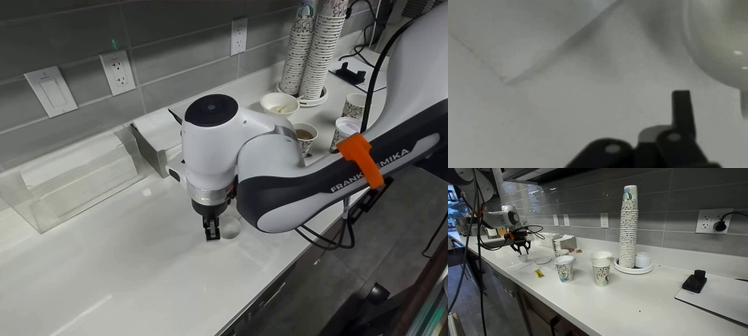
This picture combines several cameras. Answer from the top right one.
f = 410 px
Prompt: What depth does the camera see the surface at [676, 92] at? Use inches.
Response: 6.2 inches.

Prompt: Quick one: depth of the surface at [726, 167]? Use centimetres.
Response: Looks like 22.4 centimetres.

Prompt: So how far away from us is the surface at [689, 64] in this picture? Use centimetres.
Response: The depth is 20.2 centimetres.

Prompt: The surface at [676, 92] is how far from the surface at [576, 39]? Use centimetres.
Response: About 7.1 centimetres apart.

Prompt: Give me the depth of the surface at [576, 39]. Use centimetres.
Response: 21.0 centimetres from the camera.

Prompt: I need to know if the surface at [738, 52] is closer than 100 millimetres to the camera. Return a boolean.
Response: False

